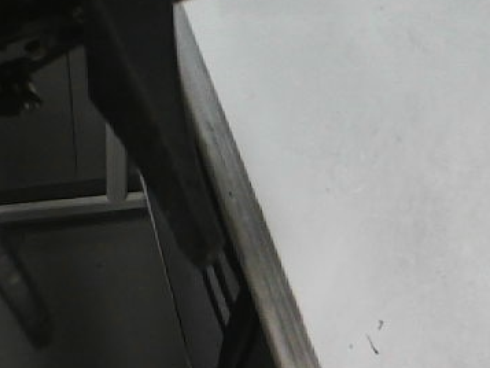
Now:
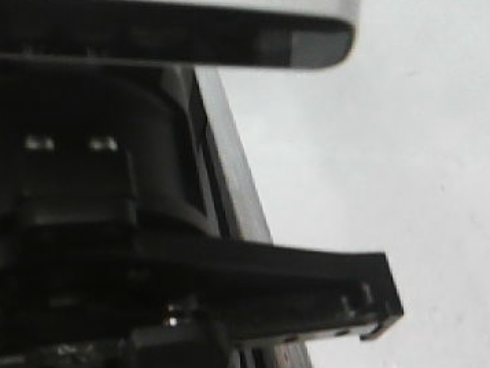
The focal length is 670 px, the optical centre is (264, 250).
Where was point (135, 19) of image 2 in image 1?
moved
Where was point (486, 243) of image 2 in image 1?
[426, 60]
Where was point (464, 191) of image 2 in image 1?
[405, 8]
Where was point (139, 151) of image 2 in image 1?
moved
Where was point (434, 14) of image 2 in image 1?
out of view
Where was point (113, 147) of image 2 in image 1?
moved
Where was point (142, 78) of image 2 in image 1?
out of view
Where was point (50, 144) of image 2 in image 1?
moved
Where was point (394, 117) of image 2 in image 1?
out of view
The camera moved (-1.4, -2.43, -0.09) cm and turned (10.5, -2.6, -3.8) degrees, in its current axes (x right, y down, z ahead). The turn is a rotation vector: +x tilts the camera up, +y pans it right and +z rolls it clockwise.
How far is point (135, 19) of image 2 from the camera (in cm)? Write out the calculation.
Same point in image 1: it moved, so can't triangulate
Estimated depth ≈ 9.7 cm
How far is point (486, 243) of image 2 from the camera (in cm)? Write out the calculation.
Same point in image 1: (426, 60)
Lens distortion: small
With the camera's turn undone = (426, 60) rotated by (-10.5, 2.6, 3.8) degrees = (461, 198)
Disparity in y = 198 − 243 = -45 px
Pixels from centre = 198 − 250 = -52 px
Depth = (focal length × move down − pixels from centre × move ahead) ÷ disparity = (670 × (-2.43) − (-52) × (-0.09)) ÷ (-45) = (-1628.1 − 4.68) ÷ (-45) = -1632.78 ÷ (-45) = 36.3 cm
